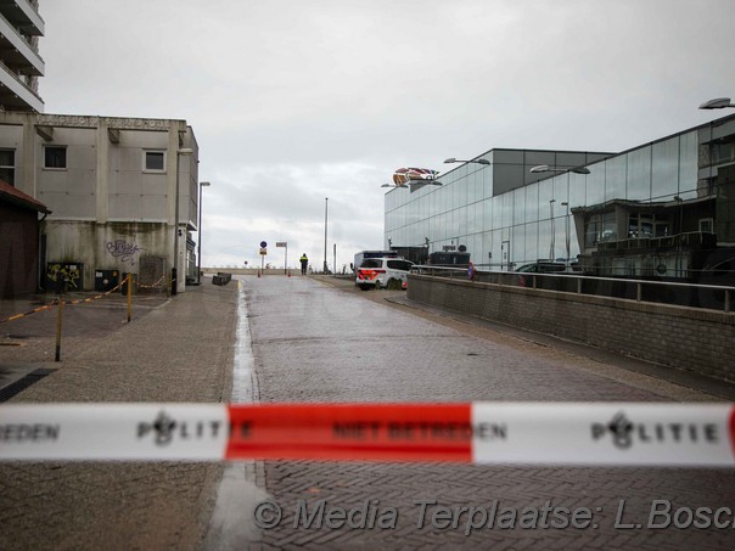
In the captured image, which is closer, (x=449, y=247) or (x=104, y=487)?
(x=104, y=487)

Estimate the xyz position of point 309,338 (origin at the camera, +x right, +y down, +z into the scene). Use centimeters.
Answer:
(-128, 140, 1419)

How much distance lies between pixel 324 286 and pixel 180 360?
27.8m

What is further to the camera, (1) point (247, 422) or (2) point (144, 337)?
(2) point (144, 337)

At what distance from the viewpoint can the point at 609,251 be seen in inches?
914

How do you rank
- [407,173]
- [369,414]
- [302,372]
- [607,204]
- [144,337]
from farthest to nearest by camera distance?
[407,173] → [607,204] → [144,337] → [302,372] → [369,414]

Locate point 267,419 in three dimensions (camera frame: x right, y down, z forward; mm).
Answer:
(-454, 649, 2899)

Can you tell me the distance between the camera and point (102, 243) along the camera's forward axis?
29.2 m

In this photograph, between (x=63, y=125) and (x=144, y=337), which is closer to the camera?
(x=144, y=337)

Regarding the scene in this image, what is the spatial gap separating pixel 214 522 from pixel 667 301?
9747 millimetres

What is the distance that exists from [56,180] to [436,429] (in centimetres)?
3064

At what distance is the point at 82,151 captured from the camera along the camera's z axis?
97.0ft

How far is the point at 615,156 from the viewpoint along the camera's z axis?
25131mm

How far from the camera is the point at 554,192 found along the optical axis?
30612 millimetres

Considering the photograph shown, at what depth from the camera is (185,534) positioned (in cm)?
383

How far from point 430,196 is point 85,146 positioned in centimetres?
3139

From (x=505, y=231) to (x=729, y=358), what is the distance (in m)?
28.1

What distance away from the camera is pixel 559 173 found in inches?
1261

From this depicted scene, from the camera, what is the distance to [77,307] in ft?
65.7

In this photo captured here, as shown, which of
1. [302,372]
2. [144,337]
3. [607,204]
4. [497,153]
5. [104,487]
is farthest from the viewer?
[497,153]

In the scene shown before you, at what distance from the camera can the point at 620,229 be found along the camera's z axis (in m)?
23.3

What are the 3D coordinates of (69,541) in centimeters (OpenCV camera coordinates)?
(-171, 153, 368)

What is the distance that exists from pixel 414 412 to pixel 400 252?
5746cm
